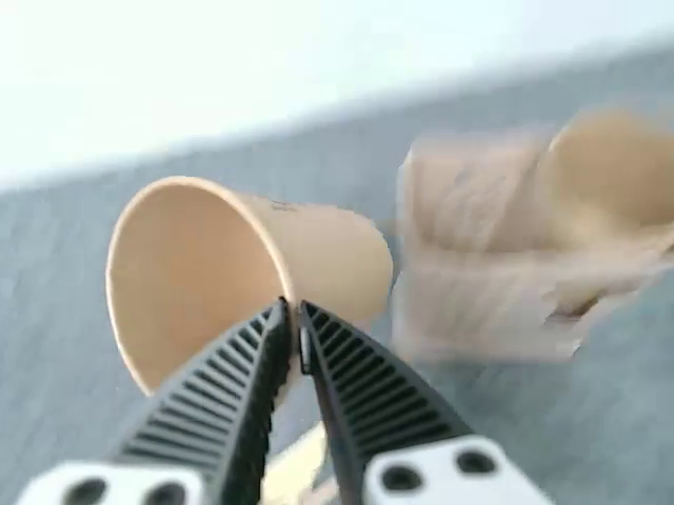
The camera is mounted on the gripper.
What's the camera's distance to point <99, 20>? Roughly is fine.

around 0.40 m

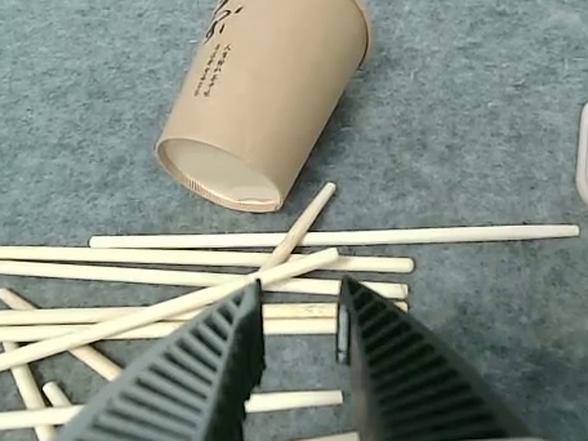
What's the camera's distance to point <114, 67>? Roughly is fine.

around 0.30 m

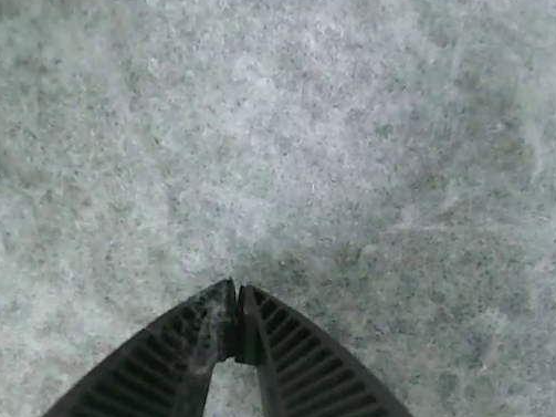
What's the camera's distance to point <381, 295>? Roughly is fine.

around 0.15 m

